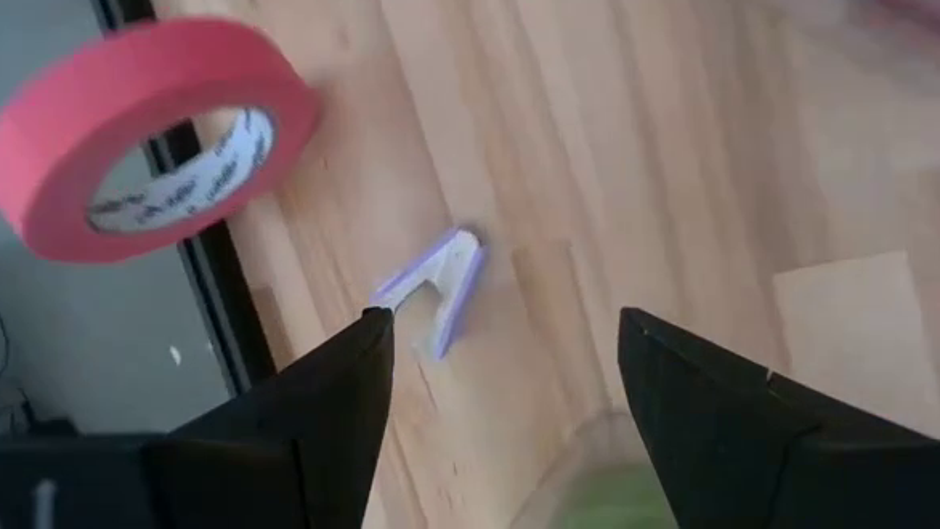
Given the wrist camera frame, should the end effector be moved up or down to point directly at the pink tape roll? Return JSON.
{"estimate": "up"}
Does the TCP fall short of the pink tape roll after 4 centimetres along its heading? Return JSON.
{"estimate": true}
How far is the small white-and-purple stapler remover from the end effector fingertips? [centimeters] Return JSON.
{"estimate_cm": 12.0}
